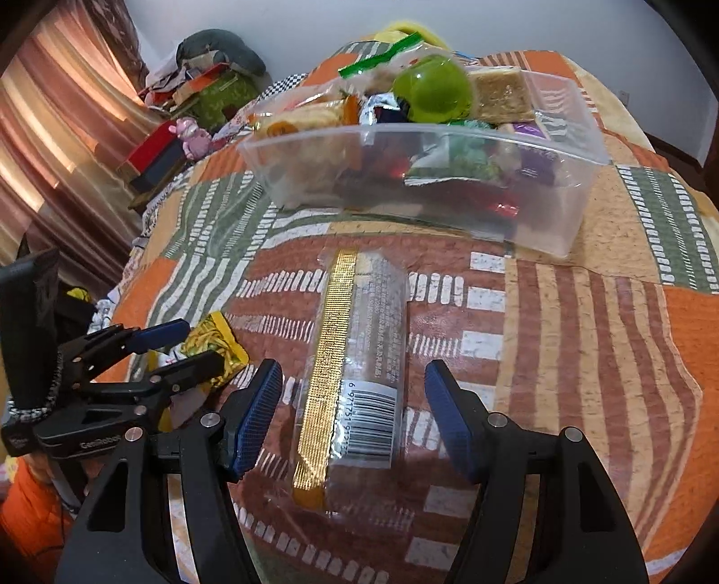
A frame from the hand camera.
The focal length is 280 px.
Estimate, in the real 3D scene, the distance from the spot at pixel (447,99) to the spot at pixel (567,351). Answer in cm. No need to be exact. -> 15 centimetres
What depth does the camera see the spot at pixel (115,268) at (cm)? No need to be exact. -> 118 centimetres
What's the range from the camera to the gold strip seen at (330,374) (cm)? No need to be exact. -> 10 centimetres
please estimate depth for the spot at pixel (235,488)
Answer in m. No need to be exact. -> 0.11 metres
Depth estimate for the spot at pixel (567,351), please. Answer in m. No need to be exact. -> 0.10 metres
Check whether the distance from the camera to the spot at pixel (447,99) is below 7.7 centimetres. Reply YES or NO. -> NO
